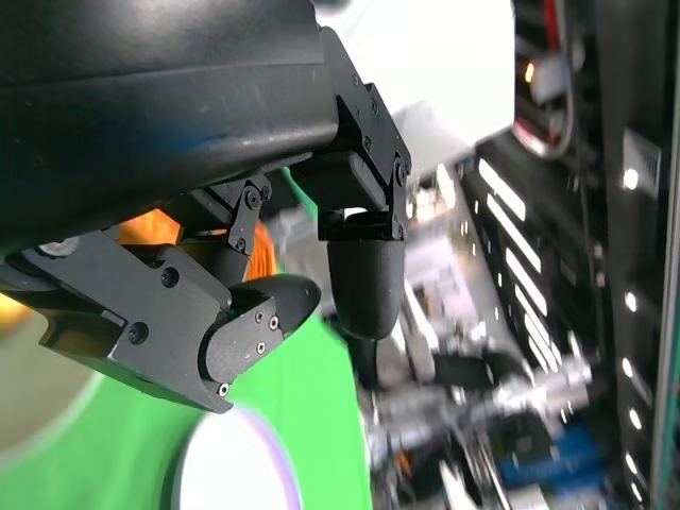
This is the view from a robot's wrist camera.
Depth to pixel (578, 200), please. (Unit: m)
Pixel (578, 200) sits about 4.623 metres away.
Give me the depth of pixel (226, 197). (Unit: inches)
It's about 5.2 inches away.
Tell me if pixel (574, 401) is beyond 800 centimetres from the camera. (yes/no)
no
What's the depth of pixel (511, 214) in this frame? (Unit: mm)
Around 5868 millimetres.
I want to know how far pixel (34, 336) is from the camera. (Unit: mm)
Roughly 286 millimetres.
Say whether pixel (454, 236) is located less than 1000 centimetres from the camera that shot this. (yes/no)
yes
